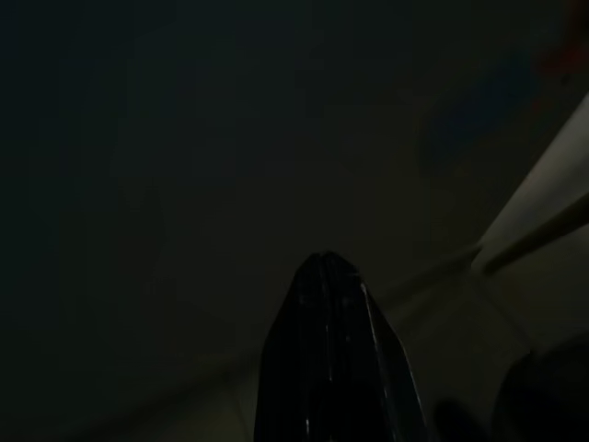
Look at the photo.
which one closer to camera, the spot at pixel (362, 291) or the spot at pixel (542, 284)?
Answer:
Of the two, the spot at pixel (362, 291) and the spot at pixel (542, 284), the one nearest the camera is the spot at pixel (362, 291).
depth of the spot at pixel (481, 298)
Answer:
Relative to the camera, the spot at pixel (481, 298) sits at a depth of 0.836 meters.
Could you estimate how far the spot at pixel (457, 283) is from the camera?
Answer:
From the look of it, the spot at pixel (457, 283) is 0.852 meters from the camera.
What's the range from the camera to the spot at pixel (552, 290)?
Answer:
Relative to the camera, the spot at pixel (552, 290) sits at a depth of 0.846 meters.
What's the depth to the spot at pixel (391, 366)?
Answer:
From the look of it, the spot at pixel (391, 366) is 0.071 meters from the camera.
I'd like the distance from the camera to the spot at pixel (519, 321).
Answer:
In camera coordinates, the spot at pixel (519, 321) has a depth of 0.814 meters.
